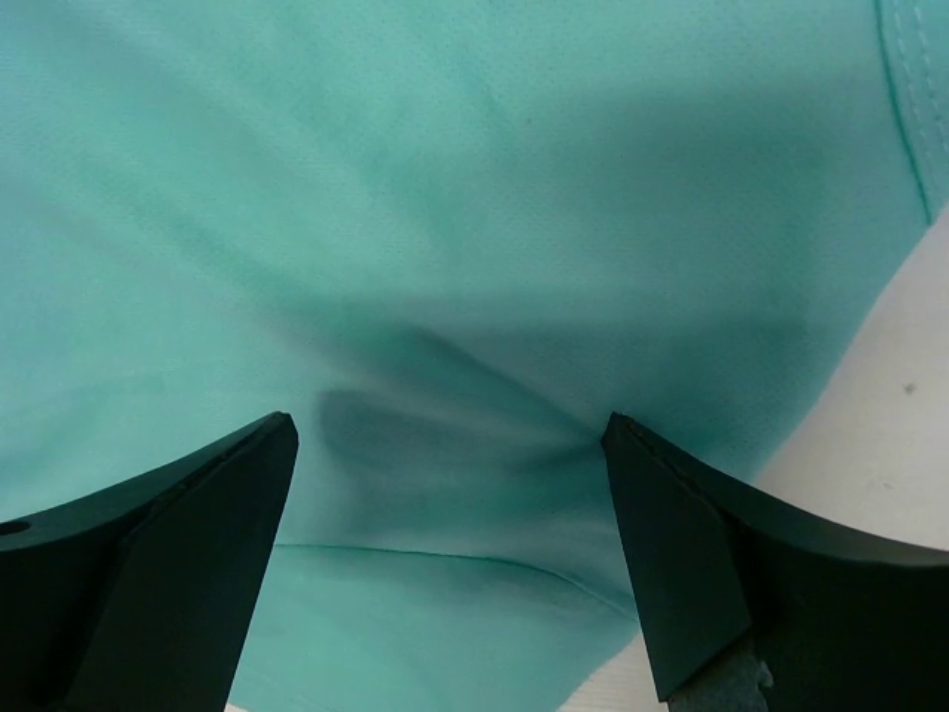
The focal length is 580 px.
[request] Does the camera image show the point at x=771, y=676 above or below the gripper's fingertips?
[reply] Below.
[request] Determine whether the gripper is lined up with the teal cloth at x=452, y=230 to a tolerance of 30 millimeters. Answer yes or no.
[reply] No.
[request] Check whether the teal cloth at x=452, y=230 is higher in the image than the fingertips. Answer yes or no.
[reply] Yes.
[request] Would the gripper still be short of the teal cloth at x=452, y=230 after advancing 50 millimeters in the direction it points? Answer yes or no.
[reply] No.
